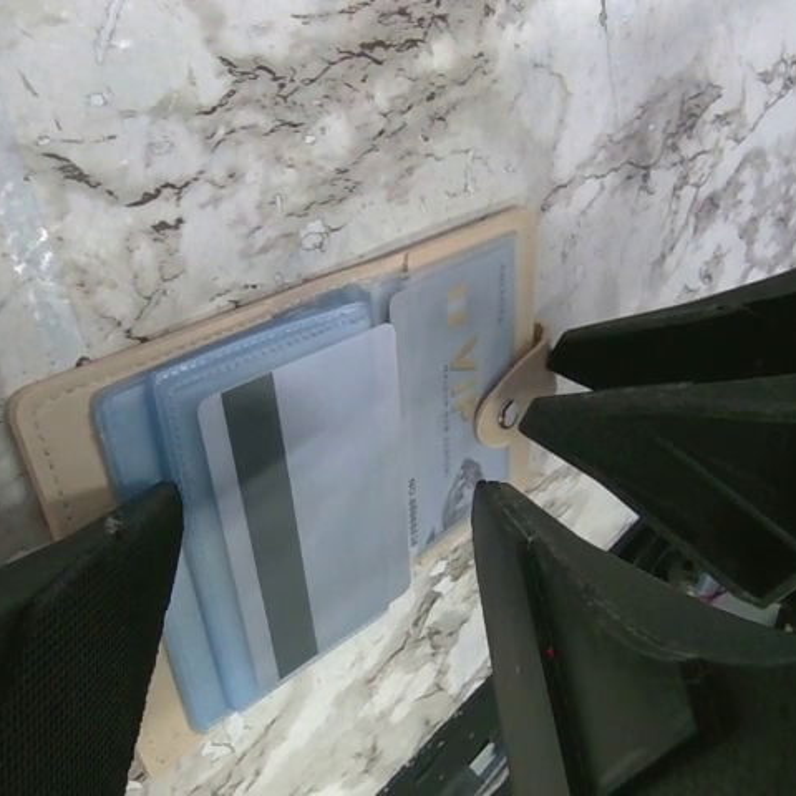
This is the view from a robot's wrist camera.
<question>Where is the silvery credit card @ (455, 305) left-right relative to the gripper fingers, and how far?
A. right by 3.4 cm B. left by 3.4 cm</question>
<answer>A. right by 3.4 cm</answer>
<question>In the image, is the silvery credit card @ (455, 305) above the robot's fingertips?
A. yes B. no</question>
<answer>A. yes</answer>
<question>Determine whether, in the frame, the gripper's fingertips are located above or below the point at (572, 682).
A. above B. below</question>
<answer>A. above</answer>
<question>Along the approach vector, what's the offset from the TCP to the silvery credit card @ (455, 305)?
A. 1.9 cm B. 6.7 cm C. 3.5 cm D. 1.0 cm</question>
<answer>B. 6.7 cm</answer>
